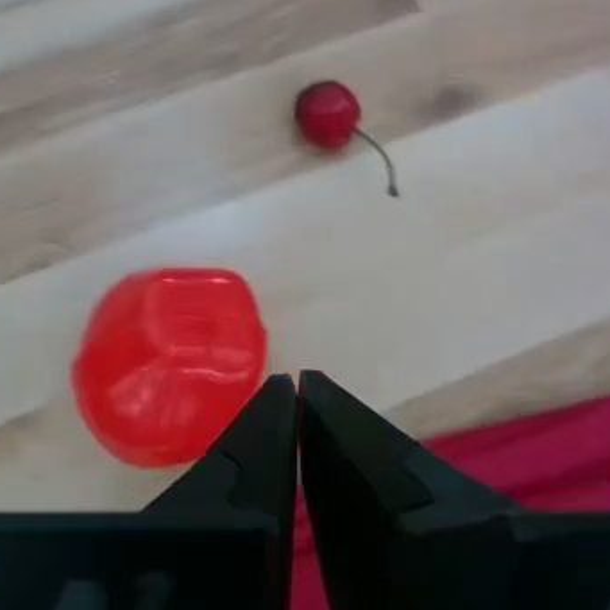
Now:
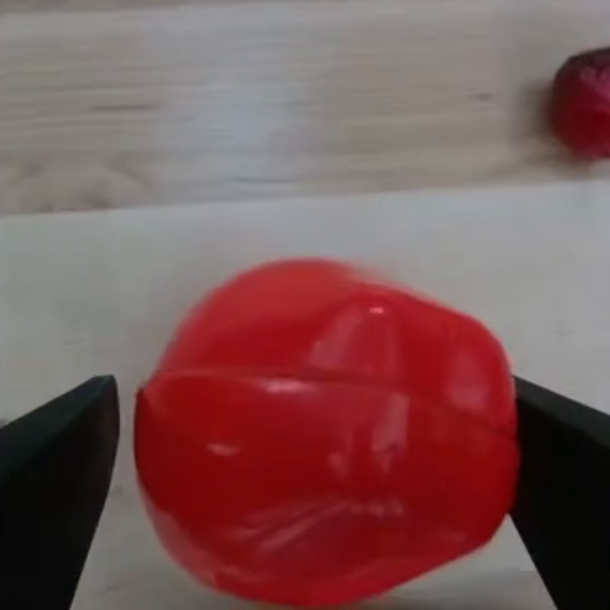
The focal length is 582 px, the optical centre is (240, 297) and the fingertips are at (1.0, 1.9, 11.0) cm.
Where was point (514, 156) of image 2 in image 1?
[290, 159]
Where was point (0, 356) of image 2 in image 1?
[6, 375]
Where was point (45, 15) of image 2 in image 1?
out of view
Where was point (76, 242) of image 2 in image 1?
[34, 292]
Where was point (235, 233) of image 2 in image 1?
[129, 258]
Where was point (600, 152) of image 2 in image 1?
[333, 145]
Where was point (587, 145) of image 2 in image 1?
[325, 142]
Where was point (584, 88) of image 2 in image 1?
[304, 113]
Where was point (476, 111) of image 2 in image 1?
[254, 143]
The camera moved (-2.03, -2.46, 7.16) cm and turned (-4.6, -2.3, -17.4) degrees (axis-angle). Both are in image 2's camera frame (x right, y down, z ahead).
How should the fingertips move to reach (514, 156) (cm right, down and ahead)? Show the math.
Match in image 1: (290, 159)
Lens distortion: small
Corrected for the turn = (290, 159) rotated by (4.6, 2.3, 17.4) degrees = (362, 134)
Shift in x = 362 - 514 = -152 px
Pixels from centre = 362 - 240 = 122 px
Depth = (focal length * move right - pixels from centre * move ahead) / shift = (582 * (-2.03) - 122 * 7.16) / (-152) = (-1181.46 - 873.52) / (-152) = -2054.98 / (-152) = 13.5 cm
Right of the camera = (x - centre x) * depth / focal length = (514 - 240) * 13.5 / 582 = 6.4 cm
Down from the camera = (y - centre y) * depth / focal length = (156 - 297) * 13.5 / 582 = -3.3 cm
Offset = (right, down, depth) - fingertips = (6.4, -3.3, 13.5) - (1.0, 1.9, 11.0) = (5.4, -5.2, 2.5) cm
Is that point where the fingertips would close? no
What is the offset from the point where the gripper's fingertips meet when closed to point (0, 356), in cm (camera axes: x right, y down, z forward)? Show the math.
Match in image 1: (6, 375)
Lens distortion: small
Corrected for the turn = (6, 375) rotated by (4.6, 2.3, 17.4) degrees = (28, 259)
Shift in y = 259 - 356 = -97 px
Pixels from centre = 259 - 297 = -38 px
Depth = (focal length * move down - pixels from centre * move ahead) / shift = (582 * (-2.46) - (-38) * 7.16) / (-97) = (-1431.72 - (-272.08)) / (-97) = -1159.64 / (-97) = 12.0 cm
Right of the camera = (x - centre x) * depth / focal length = (0 - 240) * 12.0 / 582 = -4.9 cm
Down from the camera = (y - centre y) * depth / focal length = (356 - 297) * 12.0 / 582 = 1.2 cm
Offset = (right, down, depth) - fingertips = (-4.9, 1.2, 12.0) - (1.0, 1.9, 11.0) = (-5.9, -0.7, 1.0) cm
Is that point where the fingertips would close? no
